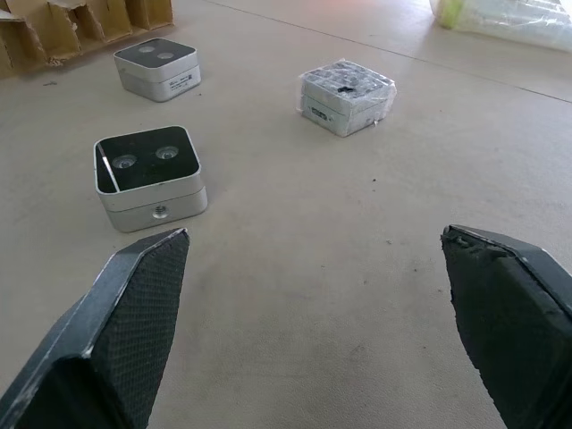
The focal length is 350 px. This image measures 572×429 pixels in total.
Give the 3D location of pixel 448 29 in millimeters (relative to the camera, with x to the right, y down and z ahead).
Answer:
(165, -183, 349)

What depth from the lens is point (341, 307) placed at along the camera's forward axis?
0.411 feet

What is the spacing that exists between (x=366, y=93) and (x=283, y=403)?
168 millimetres

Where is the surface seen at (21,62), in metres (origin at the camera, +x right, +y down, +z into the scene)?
(-0.182, -0.105, 0.245)

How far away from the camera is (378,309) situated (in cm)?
12.5

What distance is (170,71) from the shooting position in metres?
0.227

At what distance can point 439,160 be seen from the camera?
189mm

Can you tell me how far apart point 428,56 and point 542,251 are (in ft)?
0.910

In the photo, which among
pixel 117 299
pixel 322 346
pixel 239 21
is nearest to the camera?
pixel 117 299

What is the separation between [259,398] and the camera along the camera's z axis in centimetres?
10.4

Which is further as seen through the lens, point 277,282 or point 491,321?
point 277,282

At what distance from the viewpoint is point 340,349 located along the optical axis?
4.52 inches

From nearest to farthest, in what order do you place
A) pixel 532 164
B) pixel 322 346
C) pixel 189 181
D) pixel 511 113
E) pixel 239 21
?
1. pixel 322 346
2. pixel 189 181
3. pixel 532 164
4. pixel 511 113
5. pixel 239 21

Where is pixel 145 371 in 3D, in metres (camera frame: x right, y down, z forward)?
(-0.028, 0.032, 0.071)

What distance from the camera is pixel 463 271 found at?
8.7 cm

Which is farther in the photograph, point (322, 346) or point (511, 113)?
point (511, 113)

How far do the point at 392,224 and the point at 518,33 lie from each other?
273mm

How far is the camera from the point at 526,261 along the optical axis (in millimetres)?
69

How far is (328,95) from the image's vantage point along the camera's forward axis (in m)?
0.207

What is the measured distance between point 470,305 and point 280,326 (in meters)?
0.061

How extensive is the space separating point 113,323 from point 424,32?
1.249 ft

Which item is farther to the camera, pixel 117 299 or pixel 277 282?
pixel 277 282

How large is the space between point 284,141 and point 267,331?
114 mm
